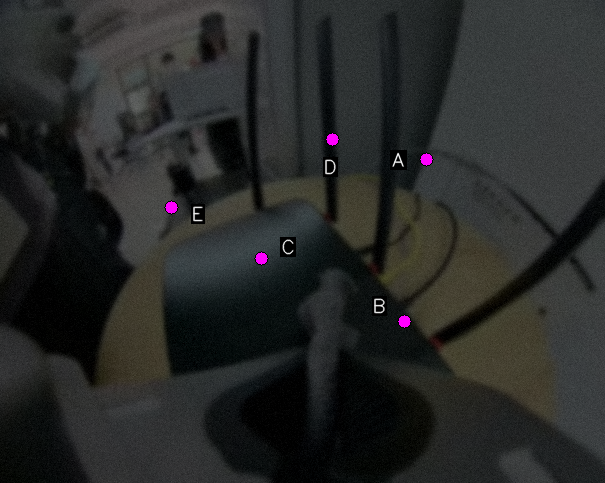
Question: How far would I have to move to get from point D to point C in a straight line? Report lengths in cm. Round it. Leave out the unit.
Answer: 13

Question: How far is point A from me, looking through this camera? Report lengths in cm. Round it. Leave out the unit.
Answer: 35

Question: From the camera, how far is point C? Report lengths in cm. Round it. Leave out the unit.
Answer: 16

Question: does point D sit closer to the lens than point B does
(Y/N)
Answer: N.

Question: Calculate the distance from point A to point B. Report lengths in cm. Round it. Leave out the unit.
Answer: 40

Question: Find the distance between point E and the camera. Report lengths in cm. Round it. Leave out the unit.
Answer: 73

